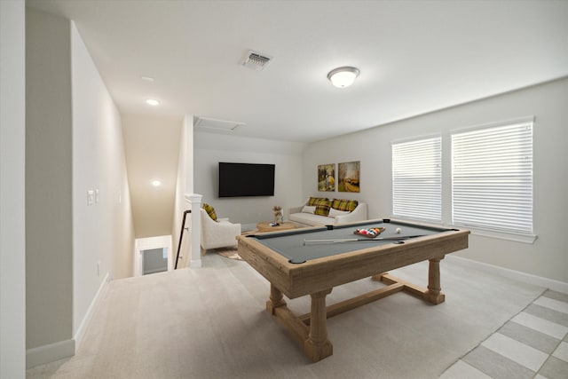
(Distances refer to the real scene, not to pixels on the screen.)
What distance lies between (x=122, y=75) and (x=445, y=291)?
448 centimetres

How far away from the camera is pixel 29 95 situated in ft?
5.28

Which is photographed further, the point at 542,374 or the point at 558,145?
the point at 558,145

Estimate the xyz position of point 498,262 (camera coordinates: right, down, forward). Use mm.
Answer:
(2995, 1017, 3264)

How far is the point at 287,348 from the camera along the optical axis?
1.83 m

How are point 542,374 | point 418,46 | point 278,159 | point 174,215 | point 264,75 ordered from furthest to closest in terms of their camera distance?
point 278,159, point 174,215, point 264,75, point 418,46, point 542,374

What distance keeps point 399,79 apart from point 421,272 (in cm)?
263

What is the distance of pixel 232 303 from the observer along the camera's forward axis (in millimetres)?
2518

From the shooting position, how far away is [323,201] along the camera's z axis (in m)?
6.23

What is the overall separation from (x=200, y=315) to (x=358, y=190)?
4345 mm

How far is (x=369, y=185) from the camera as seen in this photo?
5.29 m

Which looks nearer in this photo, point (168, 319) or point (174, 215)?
point (168, 319)

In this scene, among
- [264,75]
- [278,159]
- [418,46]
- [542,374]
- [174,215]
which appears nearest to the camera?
[542,374]

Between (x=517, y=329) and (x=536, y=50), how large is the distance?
2.54m

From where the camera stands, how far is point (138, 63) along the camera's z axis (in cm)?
236

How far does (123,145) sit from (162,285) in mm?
2870

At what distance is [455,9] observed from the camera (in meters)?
1.63

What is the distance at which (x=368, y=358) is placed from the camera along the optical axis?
173 centimetres

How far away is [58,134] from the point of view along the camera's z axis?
170 cm

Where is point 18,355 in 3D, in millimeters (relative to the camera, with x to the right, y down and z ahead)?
(-1060, 662, 932)

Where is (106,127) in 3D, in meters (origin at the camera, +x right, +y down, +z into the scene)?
(-2.18, -0.76, 2.87)

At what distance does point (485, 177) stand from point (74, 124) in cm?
481

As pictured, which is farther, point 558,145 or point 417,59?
point 558,145
